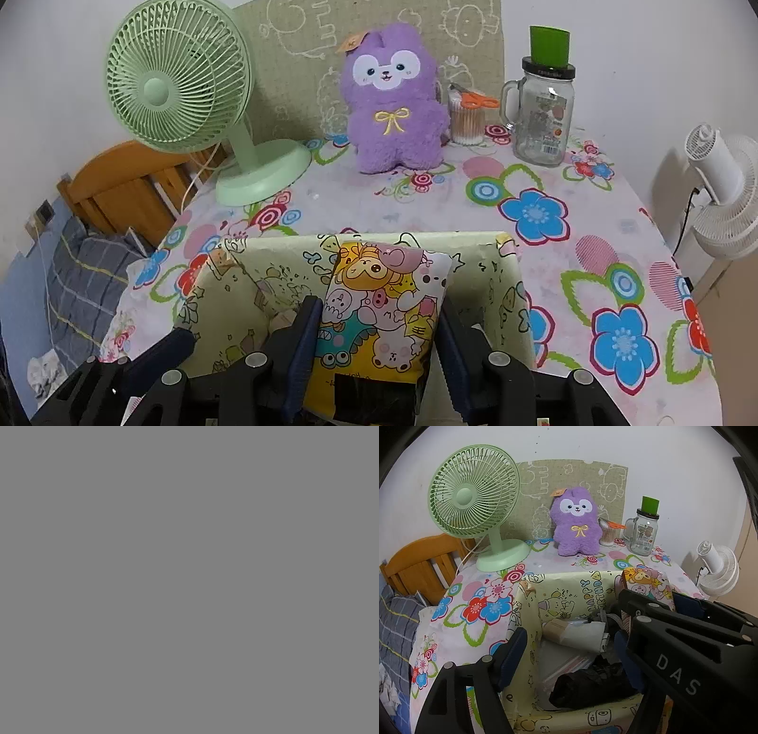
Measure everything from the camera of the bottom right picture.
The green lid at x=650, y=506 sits 12.3 inches from the camera.
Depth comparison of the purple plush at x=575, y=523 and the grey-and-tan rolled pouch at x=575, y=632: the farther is the purple plush.
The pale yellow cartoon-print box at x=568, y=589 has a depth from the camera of 7.0 inches.
